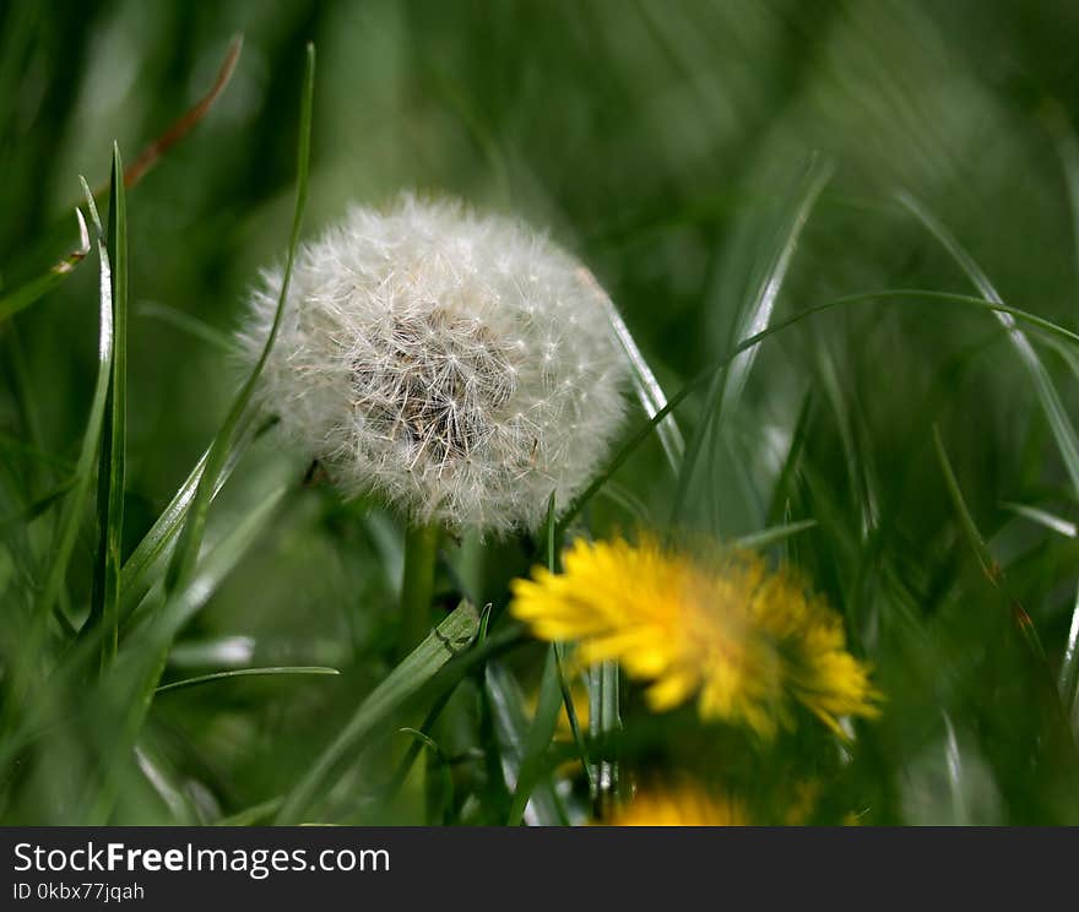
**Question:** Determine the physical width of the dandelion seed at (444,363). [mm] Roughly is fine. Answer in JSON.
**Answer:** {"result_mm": 44}

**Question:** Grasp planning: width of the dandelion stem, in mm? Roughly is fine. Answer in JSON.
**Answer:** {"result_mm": 4}

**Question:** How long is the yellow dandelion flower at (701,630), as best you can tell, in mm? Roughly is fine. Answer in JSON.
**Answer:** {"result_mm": 38}

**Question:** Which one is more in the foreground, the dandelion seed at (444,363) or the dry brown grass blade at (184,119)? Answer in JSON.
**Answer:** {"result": "dandelion seed"}

